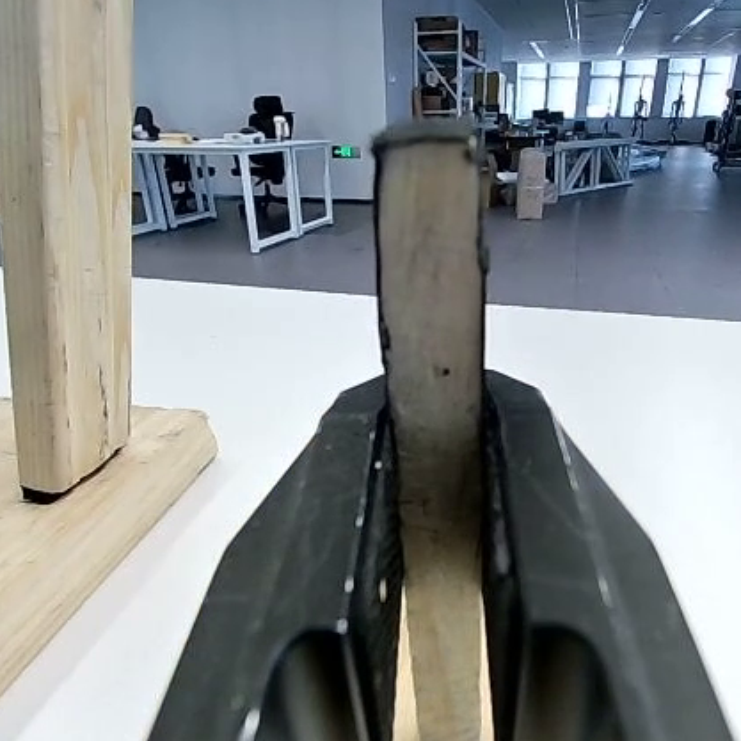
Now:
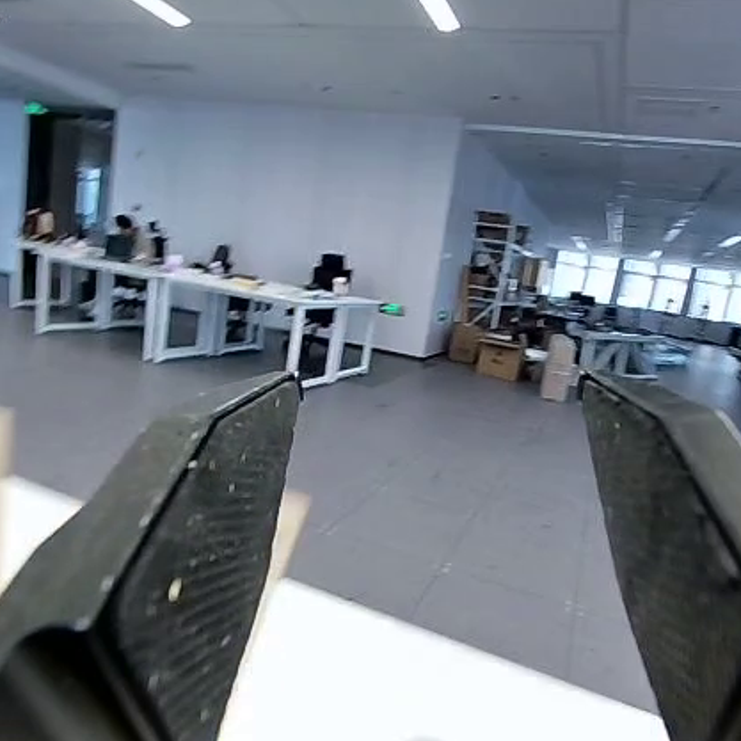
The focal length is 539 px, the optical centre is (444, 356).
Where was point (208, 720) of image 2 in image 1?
on the gripper
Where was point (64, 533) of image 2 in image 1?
on the gripper
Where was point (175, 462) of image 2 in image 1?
on the gripper
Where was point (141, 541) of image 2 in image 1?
on the gripper
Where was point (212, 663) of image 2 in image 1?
on the gripper
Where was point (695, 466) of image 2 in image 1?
on the gripper
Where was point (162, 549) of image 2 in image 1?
on the gripper
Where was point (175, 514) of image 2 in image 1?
on the gripper
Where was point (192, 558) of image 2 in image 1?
on the gripper
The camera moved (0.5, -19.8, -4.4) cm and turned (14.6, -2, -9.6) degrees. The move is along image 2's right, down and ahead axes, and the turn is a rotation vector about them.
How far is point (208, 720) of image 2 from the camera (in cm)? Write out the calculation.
Same point in image 1: it moves with the camera, so can't triangulate
Depth ≈ 6.8 cm
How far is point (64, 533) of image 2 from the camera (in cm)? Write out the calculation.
Same point in image 1: it moves with the camera, so can't triangulate
Depth ≈ 5.6 cm
